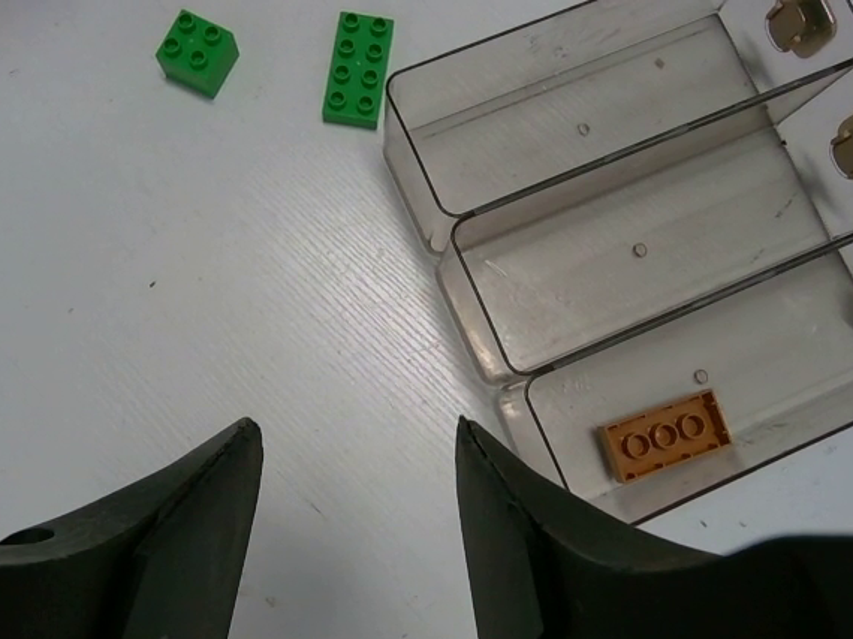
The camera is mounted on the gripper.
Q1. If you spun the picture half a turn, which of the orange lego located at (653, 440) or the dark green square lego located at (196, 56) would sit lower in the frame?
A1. the dark green square lego

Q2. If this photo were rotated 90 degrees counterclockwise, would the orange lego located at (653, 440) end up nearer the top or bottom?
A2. top

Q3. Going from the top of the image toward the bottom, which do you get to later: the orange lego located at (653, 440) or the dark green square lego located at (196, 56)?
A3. the orange lego

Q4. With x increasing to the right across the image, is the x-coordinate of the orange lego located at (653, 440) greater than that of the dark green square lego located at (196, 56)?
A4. yes

